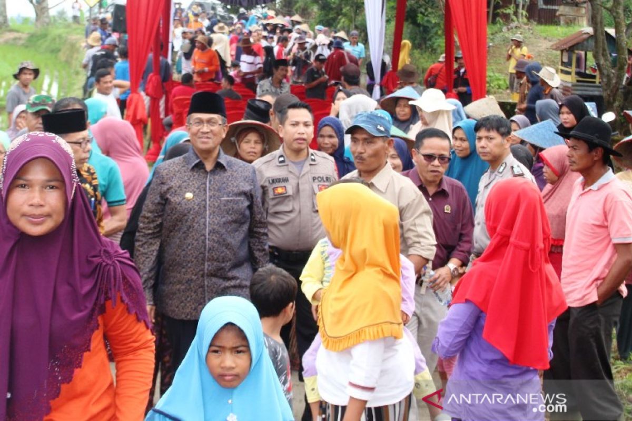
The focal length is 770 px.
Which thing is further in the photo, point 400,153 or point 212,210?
point 400,153

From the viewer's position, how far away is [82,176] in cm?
431

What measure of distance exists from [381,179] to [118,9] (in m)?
21.5

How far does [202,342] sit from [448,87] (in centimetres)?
946

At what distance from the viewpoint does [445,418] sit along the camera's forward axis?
4613mm

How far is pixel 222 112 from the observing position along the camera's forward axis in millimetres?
4406

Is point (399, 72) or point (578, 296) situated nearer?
point (578, 296)

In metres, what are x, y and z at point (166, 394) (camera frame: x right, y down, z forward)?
(-0.50, 0.62, 2.58)

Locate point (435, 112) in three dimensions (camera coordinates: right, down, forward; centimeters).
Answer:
(106, -87, 686)

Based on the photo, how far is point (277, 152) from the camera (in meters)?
5.06

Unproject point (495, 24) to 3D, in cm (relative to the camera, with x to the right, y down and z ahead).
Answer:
(584, -605, 2511)

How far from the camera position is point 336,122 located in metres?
6.40

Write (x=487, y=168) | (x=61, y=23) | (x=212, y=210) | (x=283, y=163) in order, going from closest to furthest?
(x=212, y=210) < (x=283, y=163) < (x=487, y=168) < (x=61, y=23)

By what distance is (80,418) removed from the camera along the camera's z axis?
248cm

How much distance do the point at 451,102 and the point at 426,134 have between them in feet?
9.50

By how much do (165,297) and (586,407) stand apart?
2.52 m

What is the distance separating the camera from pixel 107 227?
15.2ft

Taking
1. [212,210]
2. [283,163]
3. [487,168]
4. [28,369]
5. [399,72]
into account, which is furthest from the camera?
[399,72]

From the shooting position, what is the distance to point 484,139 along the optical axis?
526 cm

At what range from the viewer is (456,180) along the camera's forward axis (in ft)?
17.9

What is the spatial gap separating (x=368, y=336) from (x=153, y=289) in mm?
1625

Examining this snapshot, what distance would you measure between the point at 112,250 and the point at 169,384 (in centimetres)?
209

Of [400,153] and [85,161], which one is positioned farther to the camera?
[400,153]
